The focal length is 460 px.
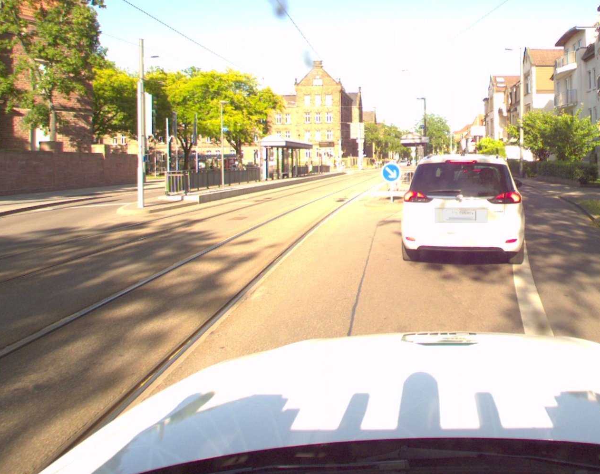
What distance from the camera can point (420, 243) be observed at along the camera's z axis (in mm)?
6159

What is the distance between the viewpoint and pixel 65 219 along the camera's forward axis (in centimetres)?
1547

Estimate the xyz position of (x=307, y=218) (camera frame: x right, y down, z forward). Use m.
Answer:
(0.32, -0.49, 12.90)

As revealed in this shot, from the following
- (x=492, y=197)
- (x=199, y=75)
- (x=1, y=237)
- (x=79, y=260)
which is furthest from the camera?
(x=199, y=75)

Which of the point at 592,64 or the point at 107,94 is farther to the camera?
the point at 107,94

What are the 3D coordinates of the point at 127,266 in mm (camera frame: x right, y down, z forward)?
(-2422, 368, 8166)

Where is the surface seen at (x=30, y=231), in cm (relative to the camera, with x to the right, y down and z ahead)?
(-605, -31, 1338)

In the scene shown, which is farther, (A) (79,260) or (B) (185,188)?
(B) (185,188)

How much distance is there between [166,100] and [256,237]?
50.0 meters

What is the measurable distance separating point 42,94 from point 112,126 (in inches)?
1234

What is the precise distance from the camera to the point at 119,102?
60508mm

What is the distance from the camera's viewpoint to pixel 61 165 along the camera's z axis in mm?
30087

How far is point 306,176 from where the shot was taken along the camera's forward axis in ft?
137

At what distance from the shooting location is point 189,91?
55.8 meters

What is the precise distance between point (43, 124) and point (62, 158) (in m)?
9.17

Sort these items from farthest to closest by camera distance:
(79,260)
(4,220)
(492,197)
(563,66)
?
(563,66)
(4,220)
(79,260)
(492,197)

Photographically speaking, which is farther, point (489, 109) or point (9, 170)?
point (489, 109)

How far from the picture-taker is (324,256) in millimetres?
7746

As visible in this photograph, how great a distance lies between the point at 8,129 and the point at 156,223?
32.3m

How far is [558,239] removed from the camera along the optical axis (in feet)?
26.4

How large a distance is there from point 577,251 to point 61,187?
29.1m

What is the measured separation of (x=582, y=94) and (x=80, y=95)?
36.1 meters

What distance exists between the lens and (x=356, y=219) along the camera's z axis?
1207cm
